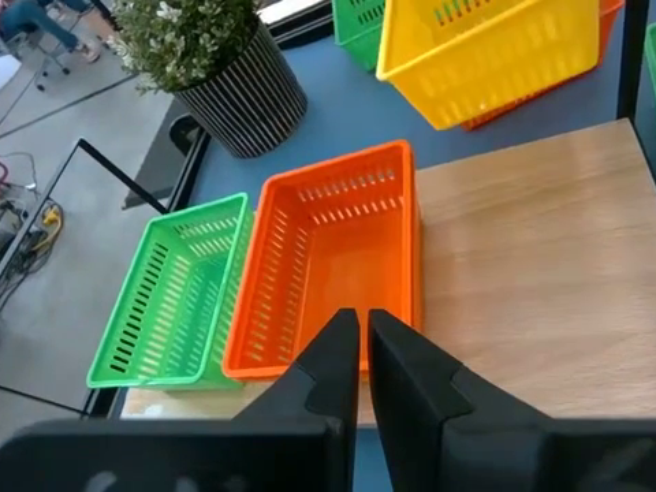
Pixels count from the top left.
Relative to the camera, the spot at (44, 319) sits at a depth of 222.8 centimetres.
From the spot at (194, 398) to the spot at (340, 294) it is 14.0 centimetres.
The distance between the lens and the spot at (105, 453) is 3.4 centimetres.
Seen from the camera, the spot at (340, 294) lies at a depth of 32.2 centimetres.
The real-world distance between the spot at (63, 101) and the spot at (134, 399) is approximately 424.7 centimetres.
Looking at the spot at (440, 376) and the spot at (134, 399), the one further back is the spot at (134, 399).
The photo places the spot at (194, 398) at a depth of 33.8 centimetres.
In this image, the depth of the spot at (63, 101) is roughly 377.3 centimetres.
